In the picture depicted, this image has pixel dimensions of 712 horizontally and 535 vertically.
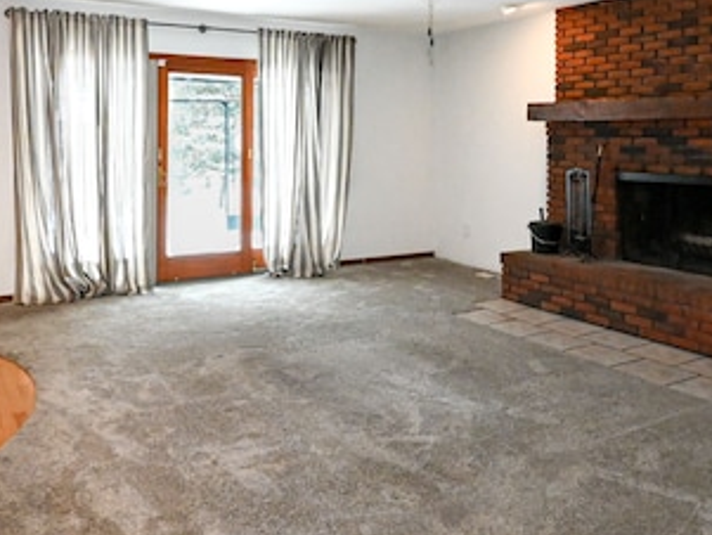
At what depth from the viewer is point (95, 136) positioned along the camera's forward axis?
18.1 ft

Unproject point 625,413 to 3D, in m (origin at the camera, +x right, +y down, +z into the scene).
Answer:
(1.27, 0.67, 3.56)

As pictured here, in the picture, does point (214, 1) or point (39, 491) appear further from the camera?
point (214, 1)

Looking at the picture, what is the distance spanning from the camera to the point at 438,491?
281 cm

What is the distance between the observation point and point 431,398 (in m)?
3.72

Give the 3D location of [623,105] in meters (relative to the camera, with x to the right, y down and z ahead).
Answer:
(1.92, -1.18, 5.12)

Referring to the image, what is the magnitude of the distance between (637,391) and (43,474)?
283 cm

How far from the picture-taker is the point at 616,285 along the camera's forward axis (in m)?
4.95

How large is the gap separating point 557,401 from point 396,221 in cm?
400

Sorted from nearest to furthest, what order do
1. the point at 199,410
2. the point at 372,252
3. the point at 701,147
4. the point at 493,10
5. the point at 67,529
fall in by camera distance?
1. the point at 67,529
2. the point at 199,410
3. the point at 701,147
4. the point at 493,10
5. the point at 372,252

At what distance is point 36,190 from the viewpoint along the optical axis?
537 centimetres

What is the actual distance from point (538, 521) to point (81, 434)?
76.4 inches

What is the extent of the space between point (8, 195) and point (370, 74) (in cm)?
352

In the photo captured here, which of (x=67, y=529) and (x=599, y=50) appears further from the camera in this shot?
(x=599, y=50)

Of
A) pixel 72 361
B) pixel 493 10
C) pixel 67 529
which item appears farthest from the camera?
pixel 493 10

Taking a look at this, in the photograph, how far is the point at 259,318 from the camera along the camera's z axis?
523cm

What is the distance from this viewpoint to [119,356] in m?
4.33

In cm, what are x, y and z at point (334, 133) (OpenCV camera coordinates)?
(-21, -128, 674)

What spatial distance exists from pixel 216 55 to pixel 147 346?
2.87m

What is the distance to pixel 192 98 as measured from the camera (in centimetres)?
617

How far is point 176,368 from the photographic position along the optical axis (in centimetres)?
415

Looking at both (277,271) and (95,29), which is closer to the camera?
(95,29)

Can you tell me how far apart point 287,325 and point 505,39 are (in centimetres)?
345
